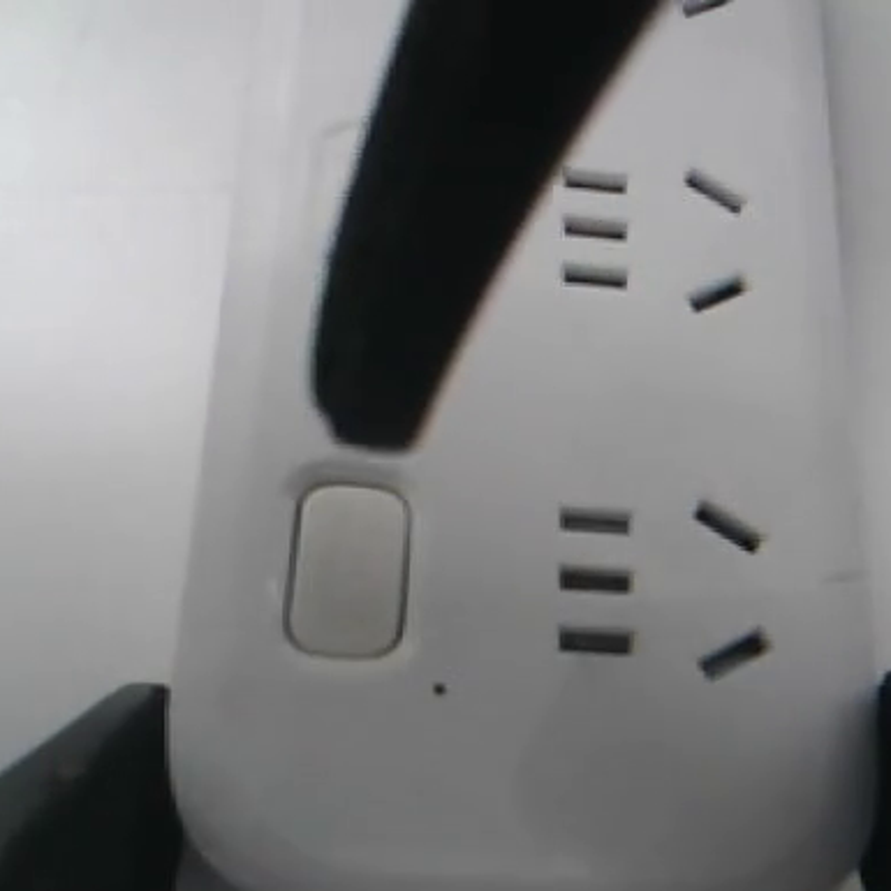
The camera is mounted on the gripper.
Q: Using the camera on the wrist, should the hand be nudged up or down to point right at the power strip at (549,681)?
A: up
